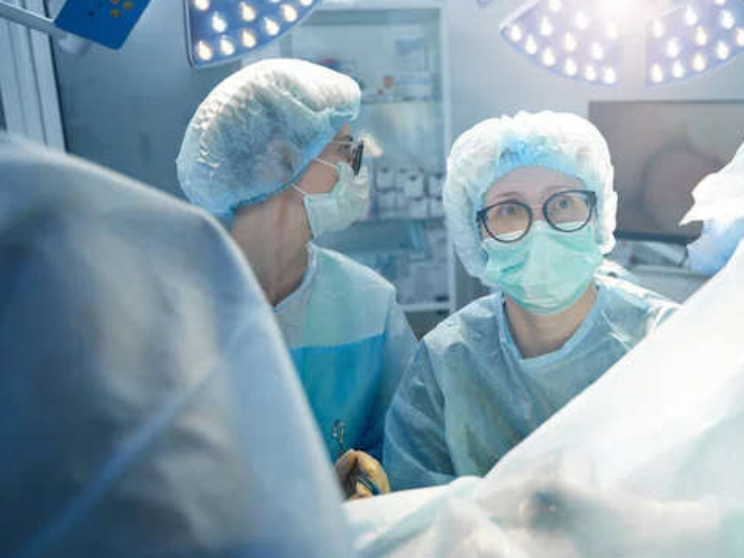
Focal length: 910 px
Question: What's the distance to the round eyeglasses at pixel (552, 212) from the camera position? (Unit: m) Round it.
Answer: 1.08m.

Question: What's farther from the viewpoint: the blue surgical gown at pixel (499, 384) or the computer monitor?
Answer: The computer monitor.

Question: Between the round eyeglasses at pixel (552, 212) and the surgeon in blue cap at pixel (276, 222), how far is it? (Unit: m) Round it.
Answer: 0.38m.

